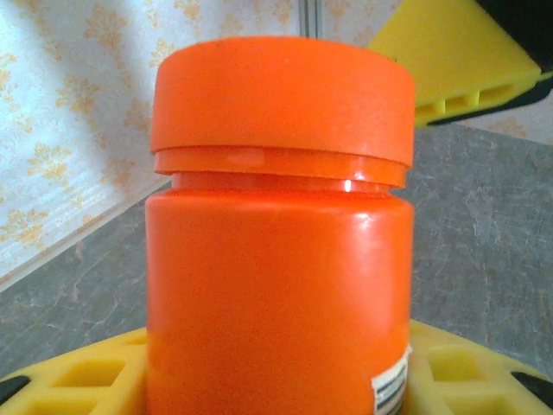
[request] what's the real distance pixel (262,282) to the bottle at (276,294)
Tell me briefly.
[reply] Pixel (262,282) and the bottle at (276,294) sit about 0.3 cm from each other.
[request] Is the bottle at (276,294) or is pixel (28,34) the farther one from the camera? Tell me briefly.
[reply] Looking at the bottle at (276,294) and pixel (28,34), the one further back is pixel (28,34).
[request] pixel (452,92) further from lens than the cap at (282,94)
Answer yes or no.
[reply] yes
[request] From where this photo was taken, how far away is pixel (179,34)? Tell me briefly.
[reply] From the lens, pixel (179,34) is about 52.2 cm away.
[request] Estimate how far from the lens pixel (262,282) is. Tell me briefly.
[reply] Looking through the camera, pixel (262,282) is about 5.0 cm away.
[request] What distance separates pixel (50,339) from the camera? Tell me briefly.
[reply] From where the picture was taken, pixel (50,339) is about 35.9 cm away.
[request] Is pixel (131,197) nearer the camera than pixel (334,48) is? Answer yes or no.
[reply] no
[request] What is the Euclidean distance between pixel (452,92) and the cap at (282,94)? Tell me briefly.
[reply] As the crow flies, pixel (452,92) to the cap at (282,94) is 8.7 cm.
